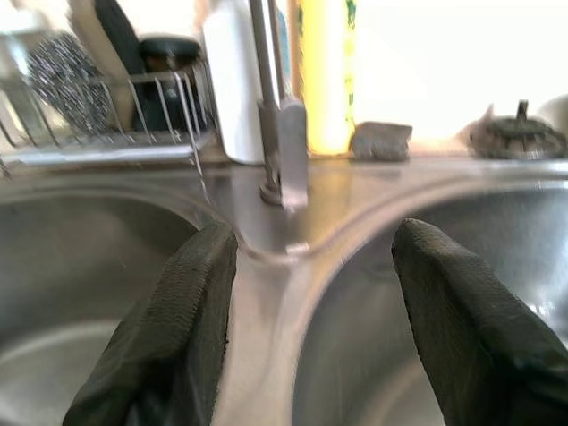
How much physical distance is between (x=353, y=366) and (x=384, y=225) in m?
0.092

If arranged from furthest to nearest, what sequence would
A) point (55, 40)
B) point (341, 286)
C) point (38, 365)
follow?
1. point (38, 365)
2. point (55, 40)
3. point (341, 286)

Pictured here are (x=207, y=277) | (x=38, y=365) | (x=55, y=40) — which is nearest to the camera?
(x=207, y=277)

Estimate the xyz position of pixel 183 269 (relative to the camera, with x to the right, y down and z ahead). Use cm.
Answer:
(-2.0, 1.1, 7.2)

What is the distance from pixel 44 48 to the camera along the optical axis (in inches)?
11.21

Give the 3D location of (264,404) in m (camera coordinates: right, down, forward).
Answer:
(-0.008, 0.077, 0.144)

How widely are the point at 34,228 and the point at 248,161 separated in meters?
0.207

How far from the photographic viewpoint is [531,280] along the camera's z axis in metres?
0.295

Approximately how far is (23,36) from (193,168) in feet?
0.585

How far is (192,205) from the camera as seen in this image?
11.37 inches

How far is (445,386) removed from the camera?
0.232ft

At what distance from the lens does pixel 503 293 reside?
2.53 inches

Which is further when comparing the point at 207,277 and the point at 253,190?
the point at 253,190

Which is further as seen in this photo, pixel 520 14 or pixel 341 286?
pixel 520 14

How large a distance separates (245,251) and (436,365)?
0.170 metres

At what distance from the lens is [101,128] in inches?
12.65

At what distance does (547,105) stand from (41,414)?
1.772ft

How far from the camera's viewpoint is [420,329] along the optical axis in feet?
0.270

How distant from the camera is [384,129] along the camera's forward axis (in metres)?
0.327

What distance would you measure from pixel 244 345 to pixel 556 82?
1.150ft

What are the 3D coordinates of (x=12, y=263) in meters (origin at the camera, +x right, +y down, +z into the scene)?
(-0.255, 0.047, 0.336)

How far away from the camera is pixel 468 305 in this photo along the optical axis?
0.063 metres
